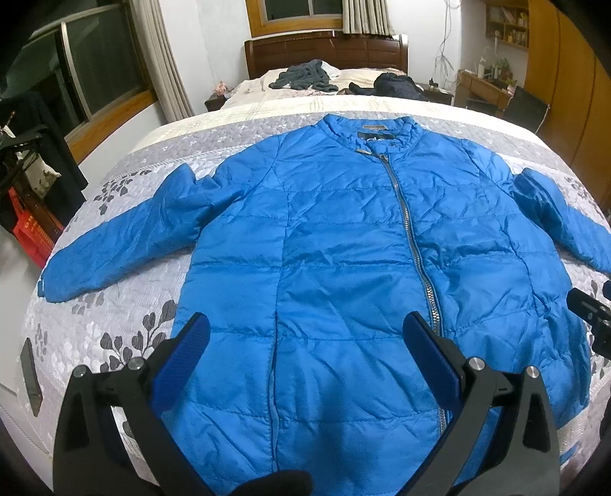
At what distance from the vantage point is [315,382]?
0.463ft

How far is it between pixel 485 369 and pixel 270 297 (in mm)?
159

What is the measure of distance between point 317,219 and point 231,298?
116mm

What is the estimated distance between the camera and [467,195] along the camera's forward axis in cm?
24.9

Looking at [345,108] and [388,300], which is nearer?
[388,300]

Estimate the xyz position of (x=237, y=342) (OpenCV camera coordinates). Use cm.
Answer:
(-5.4, 7.0, 16.4)

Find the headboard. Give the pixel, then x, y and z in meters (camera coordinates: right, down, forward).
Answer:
(325, 50), at (0.190, -2.153, 1.816)

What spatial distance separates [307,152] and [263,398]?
31.7 cm

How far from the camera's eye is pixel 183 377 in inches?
2.91

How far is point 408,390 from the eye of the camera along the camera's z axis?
0.131 m

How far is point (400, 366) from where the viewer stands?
141 mm

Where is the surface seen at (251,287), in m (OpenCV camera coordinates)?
(-0.047, 0.030, 0.193)

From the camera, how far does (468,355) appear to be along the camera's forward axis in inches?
5.24

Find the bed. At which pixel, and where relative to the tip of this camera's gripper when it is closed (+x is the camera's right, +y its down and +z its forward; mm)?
(115, 328), offset (-221, 54, 60)

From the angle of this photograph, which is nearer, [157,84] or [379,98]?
[379,98]

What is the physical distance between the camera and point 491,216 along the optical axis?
220mm

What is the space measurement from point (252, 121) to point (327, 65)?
2.103 metres

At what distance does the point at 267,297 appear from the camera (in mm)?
186

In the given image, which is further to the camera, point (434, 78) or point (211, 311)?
point (434, 78)
